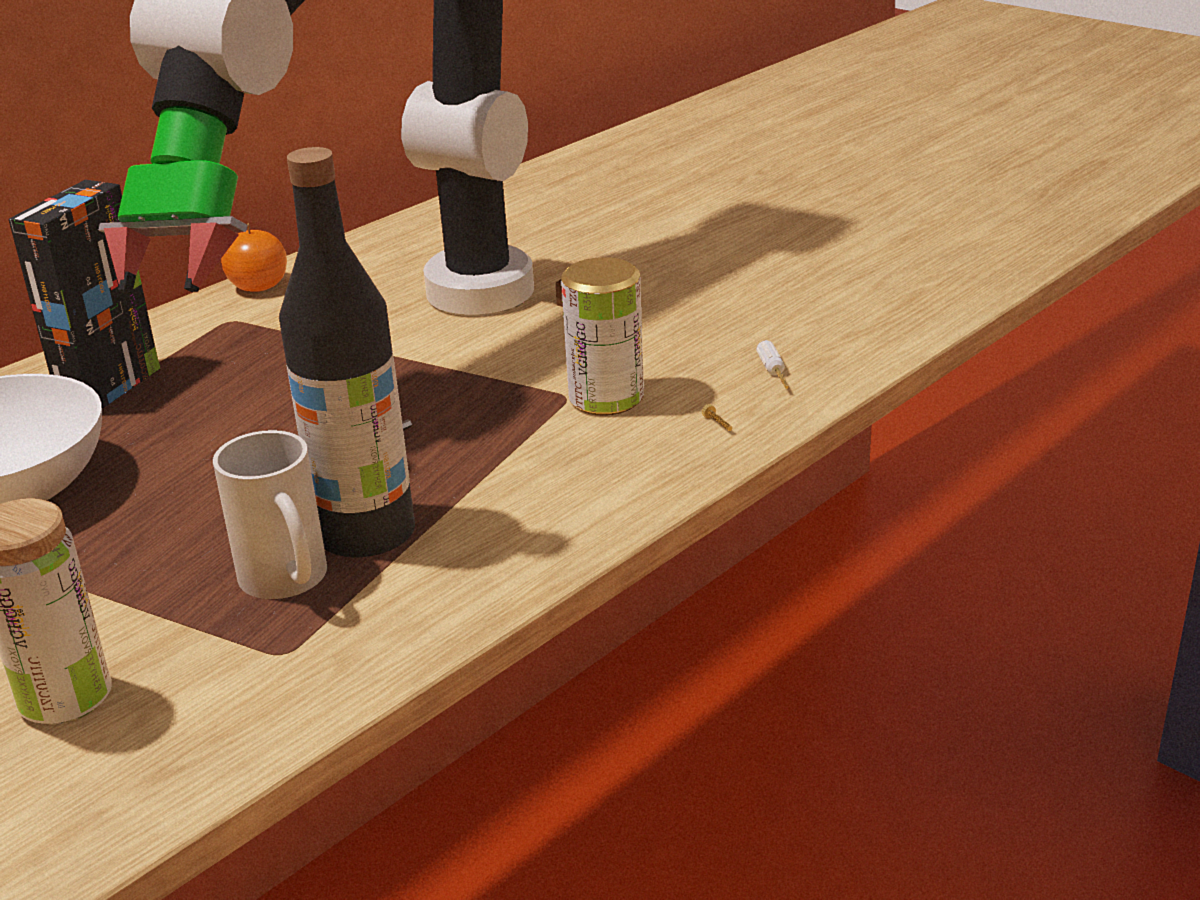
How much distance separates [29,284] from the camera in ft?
4.203

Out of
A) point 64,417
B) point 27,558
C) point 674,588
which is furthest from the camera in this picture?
point 674,588

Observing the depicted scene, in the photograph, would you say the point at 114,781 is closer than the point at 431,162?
Yes

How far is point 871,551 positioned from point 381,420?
1.793m

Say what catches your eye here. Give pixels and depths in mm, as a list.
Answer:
- box (83, 292): 1294 mm
- bottle (343, 375): 1047 mm

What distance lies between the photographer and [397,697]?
0.987m

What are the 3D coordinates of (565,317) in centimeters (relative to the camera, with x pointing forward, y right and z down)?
(126.6, -2.9, -11.2)

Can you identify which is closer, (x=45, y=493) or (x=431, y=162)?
(x=45, y=493)

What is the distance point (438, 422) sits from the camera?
1.295 metres

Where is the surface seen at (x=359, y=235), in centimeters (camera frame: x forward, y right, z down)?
(166.3, -26.6, -23.7)

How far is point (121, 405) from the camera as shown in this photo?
1.347 metres

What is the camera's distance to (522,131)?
4.706ft

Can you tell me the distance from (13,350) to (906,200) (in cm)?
97.1

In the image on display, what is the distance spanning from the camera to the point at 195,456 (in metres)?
1.264

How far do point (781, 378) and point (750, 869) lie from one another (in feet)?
3.331

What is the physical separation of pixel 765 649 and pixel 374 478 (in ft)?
4.967

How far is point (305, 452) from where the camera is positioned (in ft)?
3.476

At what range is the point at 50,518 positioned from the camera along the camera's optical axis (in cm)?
92.8
